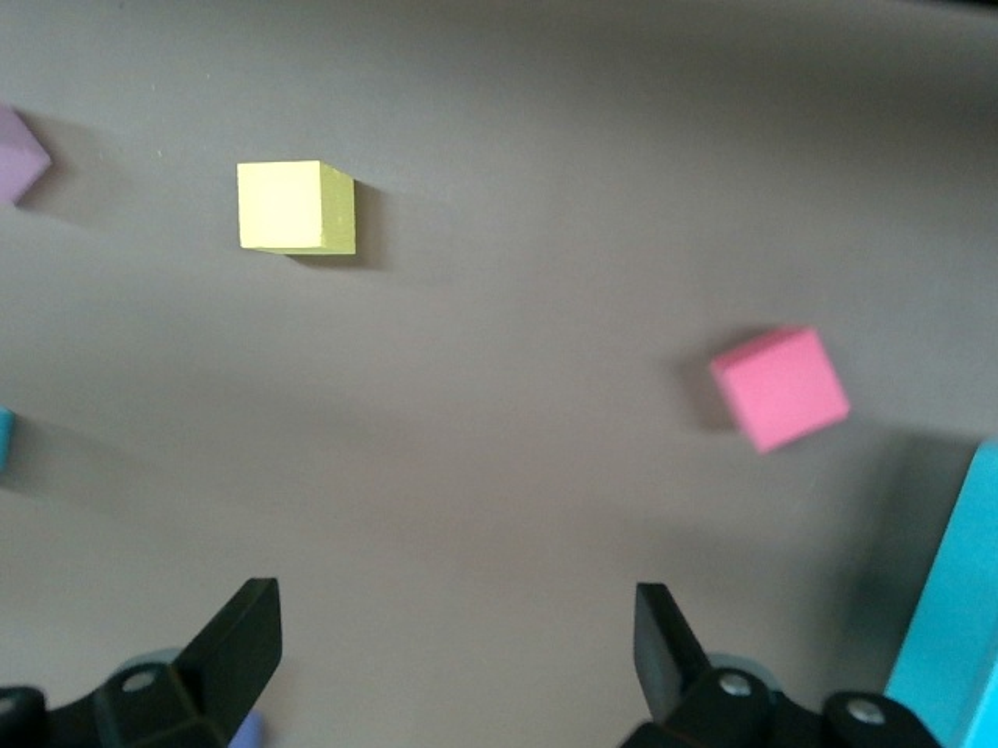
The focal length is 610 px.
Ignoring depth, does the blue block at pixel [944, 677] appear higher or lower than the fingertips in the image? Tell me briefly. The blue block at pixel [944, 677] is lower in the image.
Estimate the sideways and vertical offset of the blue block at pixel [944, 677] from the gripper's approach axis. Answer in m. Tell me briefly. Shift 0.298 m right and 0.160 m down.
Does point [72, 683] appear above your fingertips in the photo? No.
